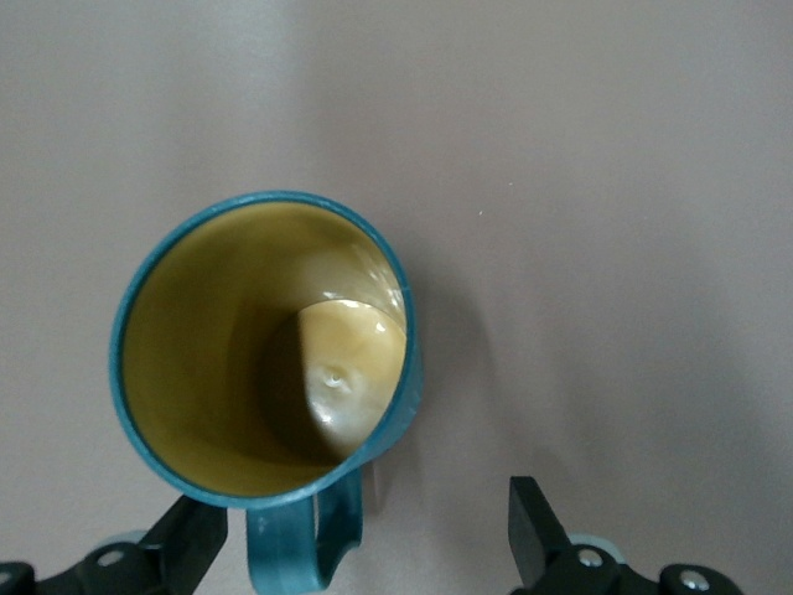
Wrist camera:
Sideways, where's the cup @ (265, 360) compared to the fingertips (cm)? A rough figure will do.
Left 5cm.
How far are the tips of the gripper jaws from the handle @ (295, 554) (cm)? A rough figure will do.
4cm.
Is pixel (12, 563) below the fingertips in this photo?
Yes.
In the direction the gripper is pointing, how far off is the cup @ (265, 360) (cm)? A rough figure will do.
4cm.
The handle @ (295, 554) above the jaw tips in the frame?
No.
